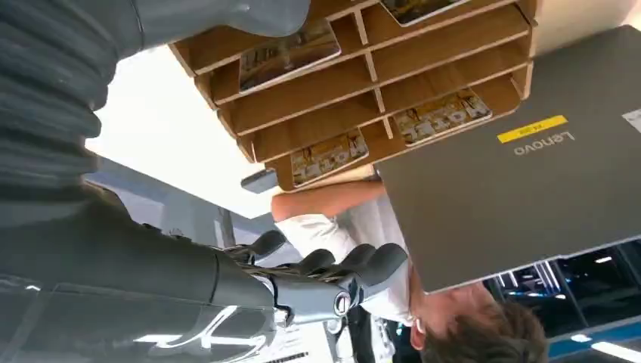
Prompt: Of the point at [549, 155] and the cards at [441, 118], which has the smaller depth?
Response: cards at [441, 118]

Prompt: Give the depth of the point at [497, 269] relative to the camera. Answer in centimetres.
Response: 30.3

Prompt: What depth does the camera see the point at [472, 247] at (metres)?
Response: 0.320

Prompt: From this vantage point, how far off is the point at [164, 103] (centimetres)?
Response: 33.6

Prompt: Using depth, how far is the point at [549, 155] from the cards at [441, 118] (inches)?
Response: 8.4

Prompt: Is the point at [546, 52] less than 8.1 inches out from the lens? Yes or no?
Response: No.

